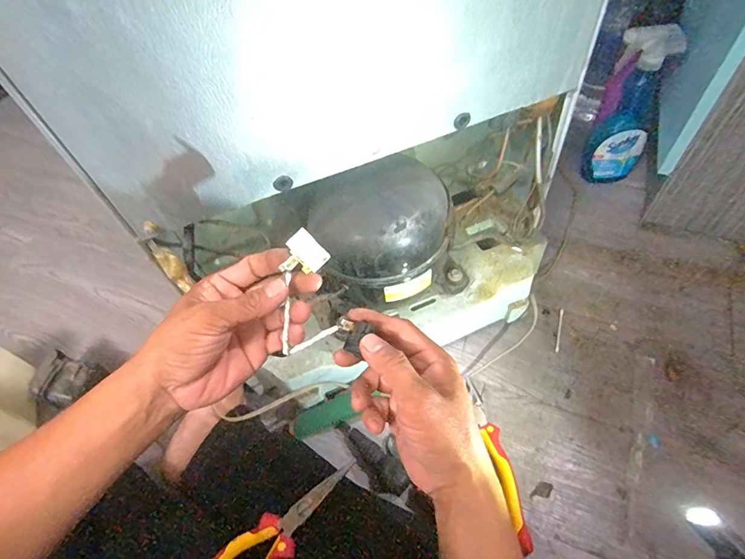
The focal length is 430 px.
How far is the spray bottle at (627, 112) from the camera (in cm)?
68.3
